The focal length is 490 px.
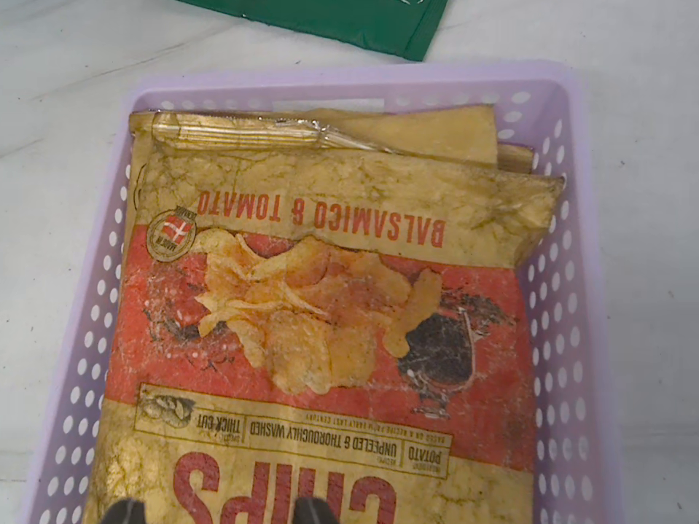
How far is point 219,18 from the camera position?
1.398 feet

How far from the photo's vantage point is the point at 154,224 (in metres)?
0.259

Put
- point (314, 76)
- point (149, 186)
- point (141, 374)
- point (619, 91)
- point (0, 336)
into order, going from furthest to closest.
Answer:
point (619, 91), point (0, 336), point (314, 76), point (149, 186), point (141, 374)

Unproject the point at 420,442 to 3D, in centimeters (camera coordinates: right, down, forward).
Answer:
(3.0, 8.2, 25.9)

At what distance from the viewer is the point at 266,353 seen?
0.252 m

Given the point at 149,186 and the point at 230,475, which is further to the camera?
the point at 149,186

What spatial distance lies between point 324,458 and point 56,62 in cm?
41.8

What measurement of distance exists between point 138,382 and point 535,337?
215mm

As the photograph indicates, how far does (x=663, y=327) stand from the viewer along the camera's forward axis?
0.332 metres

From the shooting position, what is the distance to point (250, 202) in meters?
0.264

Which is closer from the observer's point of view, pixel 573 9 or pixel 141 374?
pixel 141 374

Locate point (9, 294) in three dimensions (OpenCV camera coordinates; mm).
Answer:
(-269, 25, 336)

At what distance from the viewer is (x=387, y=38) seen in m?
0.403

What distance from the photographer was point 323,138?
0.278 metres

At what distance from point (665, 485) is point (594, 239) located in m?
0.131

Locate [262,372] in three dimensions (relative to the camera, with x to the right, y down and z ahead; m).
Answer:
(-0.046, 0.053, 0.250)

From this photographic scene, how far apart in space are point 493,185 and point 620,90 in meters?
0.168

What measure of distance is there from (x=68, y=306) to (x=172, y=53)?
231 mm

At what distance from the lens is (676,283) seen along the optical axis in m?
0.340

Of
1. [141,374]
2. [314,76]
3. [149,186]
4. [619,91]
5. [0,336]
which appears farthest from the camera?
[619,91]

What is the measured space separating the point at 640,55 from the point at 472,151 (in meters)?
0.178

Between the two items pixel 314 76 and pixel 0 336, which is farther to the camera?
pixel 0 336

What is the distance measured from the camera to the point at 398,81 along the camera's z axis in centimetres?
29.3
